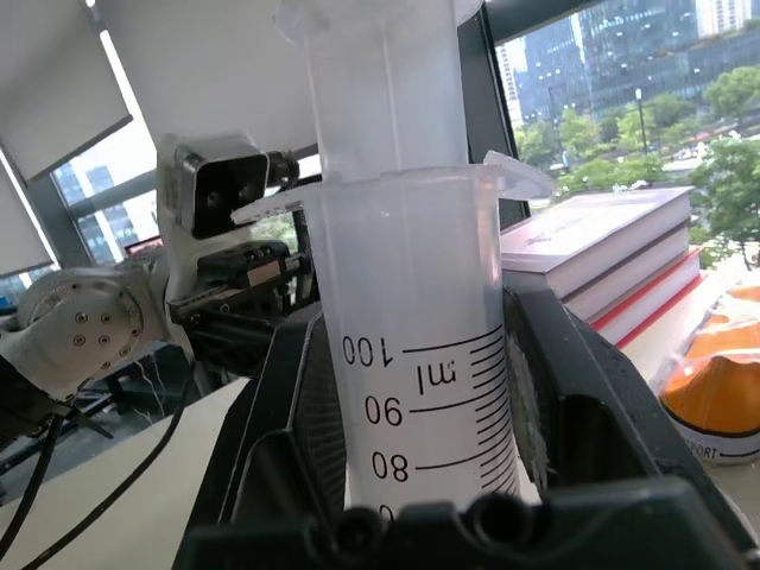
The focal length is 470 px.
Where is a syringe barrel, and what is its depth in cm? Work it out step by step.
Position in the image: (405, 242)
Edge pixels: (330, 347), (504, 333)
Size in the image = sqrt((504 - 330)^2 + (347 - 333)^2) = 175 px
Physical size ≈ 3.1 cm
Distance = focal length * physical size / size in the image = 470 * 3.1 / 175 = 8.3 cm
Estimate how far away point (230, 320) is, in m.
0.195
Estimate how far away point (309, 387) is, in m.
0.074
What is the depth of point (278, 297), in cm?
22.7
